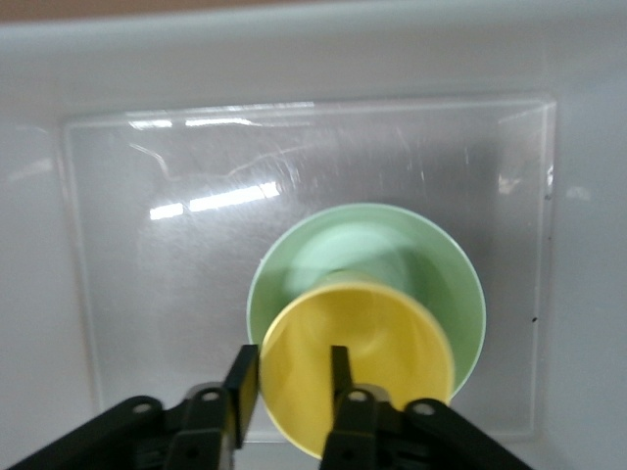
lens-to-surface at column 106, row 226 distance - 9.5 in
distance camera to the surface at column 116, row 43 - 5.3 in
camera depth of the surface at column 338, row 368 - 5.5 in
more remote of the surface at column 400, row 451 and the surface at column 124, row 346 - The surface at column 124, row 346
